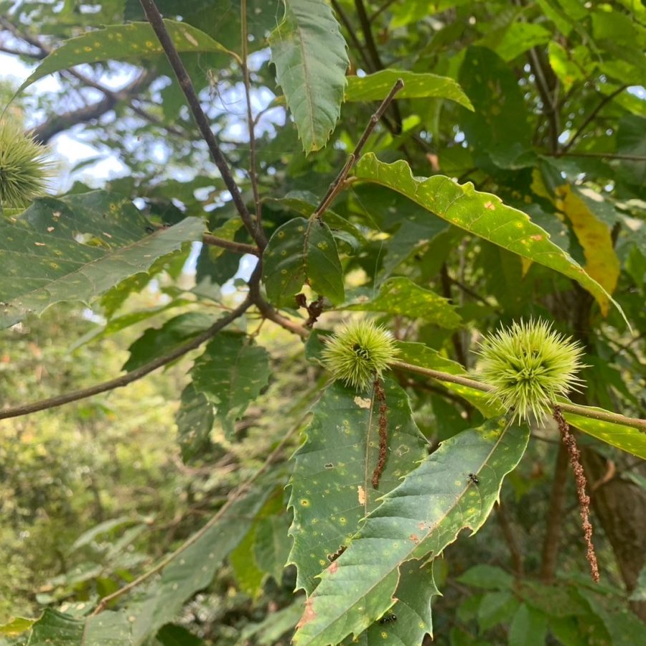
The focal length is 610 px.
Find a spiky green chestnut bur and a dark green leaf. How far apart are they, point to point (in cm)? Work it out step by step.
Spiky green chestnut bur: pixel (529, 367), depth ≈ 23.3 cm
Dark green leaf: pixel (480, 219), depth ≈ 22.6 cm
Offset across the image ≈ 5.8 cm
Depth offset = 23.3 − 22.6 = 0.7 cm
Straight-line distance = √(offset across the image² + depth offset²) = √(5.8² + 0.7²) = 5.8 cm
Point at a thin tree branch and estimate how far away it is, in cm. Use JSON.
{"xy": [204, 528], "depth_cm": 40.6}
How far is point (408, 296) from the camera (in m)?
0.301
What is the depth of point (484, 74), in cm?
39.5
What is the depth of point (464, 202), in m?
0.226
